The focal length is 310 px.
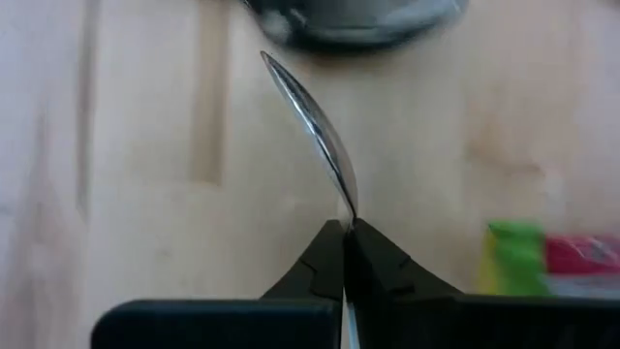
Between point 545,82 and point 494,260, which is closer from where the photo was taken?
point 494,260

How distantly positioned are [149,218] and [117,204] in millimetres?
11

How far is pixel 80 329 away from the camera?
0.336ft

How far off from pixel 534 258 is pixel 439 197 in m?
0.038

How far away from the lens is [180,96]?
10.7cm

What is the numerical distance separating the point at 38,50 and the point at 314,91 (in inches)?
3.62

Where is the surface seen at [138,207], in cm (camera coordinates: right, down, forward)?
(-5.9, 1.0, 10.5)

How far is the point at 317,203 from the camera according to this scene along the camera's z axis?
11.1cm

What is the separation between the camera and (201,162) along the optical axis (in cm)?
10.8

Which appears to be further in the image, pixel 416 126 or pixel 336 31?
pixel 416 126

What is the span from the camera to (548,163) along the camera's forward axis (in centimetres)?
12.4

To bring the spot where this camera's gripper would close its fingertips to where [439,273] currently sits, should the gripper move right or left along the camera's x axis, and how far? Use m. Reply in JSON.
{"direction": "right", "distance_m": 0.038}

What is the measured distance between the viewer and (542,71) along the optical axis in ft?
0.407

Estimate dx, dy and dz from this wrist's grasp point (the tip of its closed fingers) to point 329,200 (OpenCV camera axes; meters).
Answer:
(-0.004, -0.011, 0.002)

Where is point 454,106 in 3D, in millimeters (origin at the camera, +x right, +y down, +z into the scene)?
(54, -27, 119)

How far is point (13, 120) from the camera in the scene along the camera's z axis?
10.1cm

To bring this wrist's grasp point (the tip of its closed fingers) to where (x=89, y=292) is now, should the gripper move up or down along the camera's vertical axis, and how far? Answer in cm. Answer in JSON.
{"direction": "down", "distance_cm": 1.9}

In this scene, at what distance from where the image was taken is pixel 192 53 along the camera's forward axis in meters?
0.108

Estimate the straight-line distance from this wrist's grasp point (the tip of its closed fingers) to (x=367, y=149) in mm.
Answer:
31

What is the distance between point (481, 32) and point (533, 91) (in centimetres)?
3.1

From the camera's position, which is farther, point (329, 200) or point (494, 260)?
point (329, 200)

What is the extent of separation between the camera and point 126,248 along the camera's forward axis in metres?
0.104

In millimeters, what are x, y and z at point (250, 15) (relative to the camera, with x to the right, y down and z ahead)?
(-22, -57, 110)

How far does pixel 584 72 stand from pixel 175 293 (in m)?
0.179
